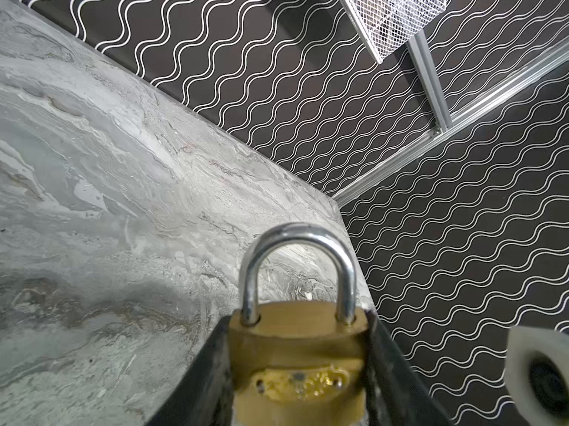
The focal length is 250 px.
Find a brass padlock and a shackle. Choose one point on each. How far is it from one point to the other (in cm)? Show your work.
Brass padlock: pixel (297, 343), depth ≈ 7.4 cm
Shackle: pixel (294, 232), depth ≈ 7.6 cm
Difference in the image plane ≈ 3.1 cm
Depth difference = 7.6 - 7.4 = 0.2 cm
Total distance = √(difference in the image plane² + depth difference²) = √(3.1² + 0.2²) = 3.1 cm
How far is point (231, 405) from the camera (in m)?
0.083
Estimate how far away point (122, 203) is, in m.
0.277
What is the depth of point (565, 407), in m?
0.091
